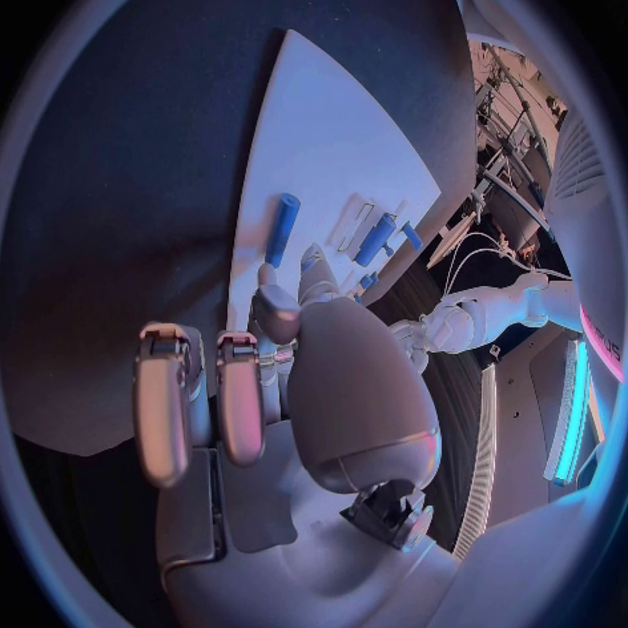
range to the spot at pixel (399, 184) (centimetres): 18.6
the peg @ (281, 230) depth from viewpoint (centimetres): 11.7
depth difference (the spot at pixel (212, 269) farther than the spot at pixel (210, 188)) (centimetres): 4.4
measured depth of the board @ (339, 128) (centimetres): 9.7
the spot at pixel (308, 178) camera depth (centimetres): 11.6
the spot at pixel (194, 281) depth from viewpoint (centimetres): 12.2
